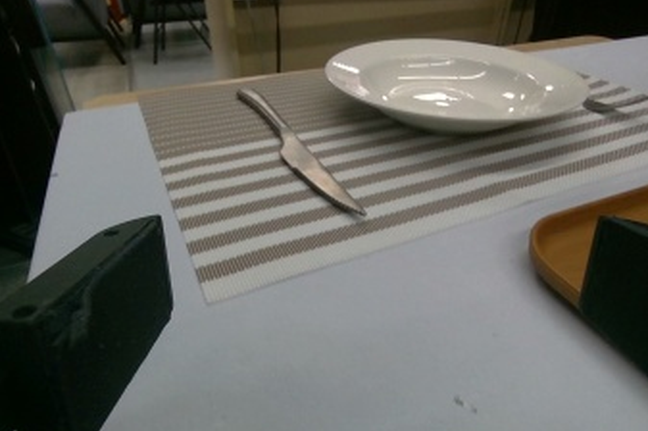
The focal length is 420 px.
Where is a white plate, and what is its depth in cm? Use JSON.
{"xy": [454, 87], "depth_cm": 40.3}
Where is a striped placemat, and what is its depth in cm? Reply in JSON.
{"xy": [427, 179], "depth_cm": 27.7}
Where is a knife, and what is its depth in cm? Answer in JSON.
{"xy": [306, 166], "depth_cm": 28.3}
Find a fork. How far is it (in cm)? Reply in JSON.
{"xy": [625, 102], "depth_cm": 39.9}
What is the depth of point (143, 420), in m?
0.145
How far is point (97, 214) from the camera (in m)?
0.243
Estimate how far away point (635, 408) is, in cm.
15.0
